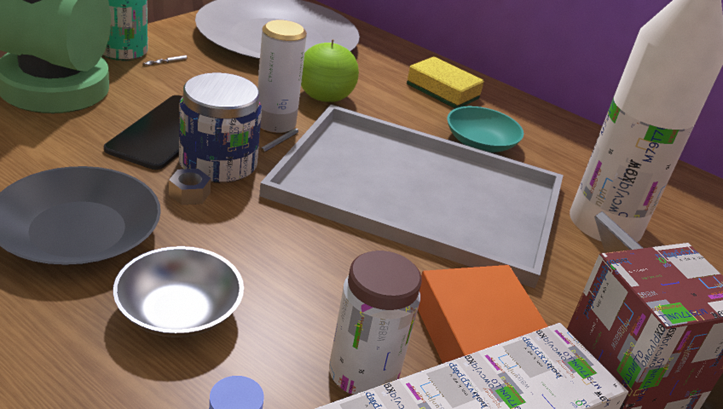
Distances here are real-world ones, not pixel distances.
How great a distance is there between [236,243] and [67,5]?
13.67 inches

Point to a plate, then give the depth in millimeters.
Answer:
(250,17), 1224 millimeters

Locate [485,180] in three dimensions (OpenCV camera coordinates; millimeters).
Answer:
(154, -30, 925)

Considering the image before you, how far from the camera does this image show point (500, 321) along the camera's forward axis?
66.0 cm

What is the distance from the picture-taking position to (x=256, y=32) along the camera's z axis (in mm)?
1181

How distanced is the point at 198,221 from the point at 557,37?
24.34 inches

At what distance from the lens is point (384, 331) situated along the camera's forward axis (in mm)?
569

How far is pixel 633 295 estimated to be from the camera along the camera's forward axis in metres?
0.449

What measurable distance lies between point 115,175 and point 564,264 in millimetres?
491

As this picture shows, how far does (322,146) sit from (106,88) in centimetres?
28.7

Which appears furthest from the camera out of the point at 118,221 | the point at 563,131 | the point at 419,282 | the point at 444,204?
the point at 563,131

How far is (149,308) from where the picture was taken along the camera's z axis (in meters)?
0.661

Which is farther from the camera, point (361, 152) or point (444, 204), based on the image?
point (361, 152)

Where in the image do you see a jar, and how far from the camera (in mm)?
[220,126], 790 mm

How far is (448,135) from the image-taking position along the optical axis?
1.011m

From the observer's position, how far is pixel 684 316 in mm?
436

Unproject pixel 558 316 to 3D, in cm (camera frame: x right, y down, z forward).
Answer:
(19.7, 11.2, 74.1)

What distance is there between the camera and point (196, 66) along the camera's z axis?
1065mm

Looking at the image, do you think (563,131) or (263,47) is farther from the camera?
(563,131)
